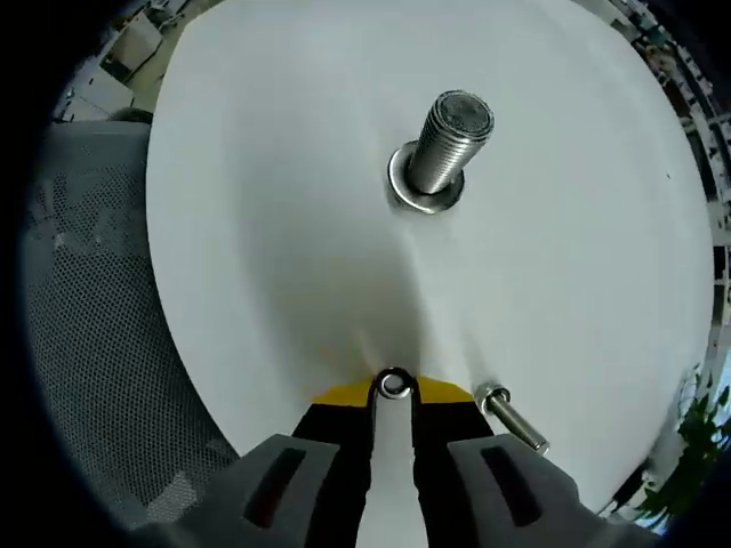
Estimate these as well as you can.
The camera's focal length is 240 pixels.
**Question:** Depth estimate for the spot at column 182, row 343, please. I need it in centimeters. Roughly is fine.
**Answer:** 12 cm

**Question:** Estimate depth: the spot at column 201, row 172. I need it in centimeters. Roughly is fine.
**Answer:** 11 cm

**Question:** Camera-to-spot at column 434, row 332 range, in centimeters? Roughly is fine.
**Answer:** 12 cm

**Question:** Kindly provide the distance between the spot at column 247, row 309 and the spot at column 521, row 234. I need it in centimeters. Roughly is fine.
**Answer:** 16 cm

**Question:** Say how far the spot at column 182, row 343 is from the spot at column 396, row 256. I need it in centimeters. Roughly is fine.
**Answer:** 15 cm

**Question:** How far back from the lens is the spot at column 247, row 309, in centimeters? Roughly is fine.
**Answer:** 12 cm

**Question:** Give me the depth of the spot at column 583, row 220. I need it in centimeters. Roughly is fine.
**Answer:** 13 cm

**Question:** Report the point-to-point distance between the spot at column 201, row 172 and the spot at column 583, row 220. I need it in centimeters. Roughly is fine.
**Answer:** 26 cm

